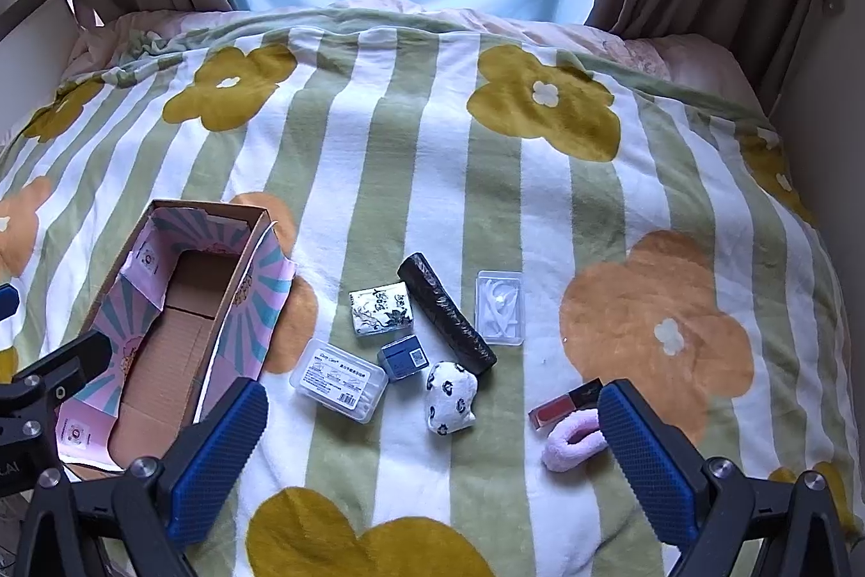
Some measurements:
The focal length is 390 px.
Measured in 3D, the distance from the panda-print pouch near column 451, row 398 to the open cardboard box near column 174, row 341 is 32.4 cm.
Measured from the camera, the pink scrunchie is 32.2 cm away.
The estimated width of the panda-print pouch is 4.7 cm.
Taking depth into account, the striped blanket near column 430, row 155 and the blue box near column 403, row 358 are 27.3 cm apart.
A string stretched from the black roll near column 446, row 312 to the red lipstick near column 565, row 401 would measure 15.3 cm.
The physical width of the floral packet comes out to 6.3 cm.
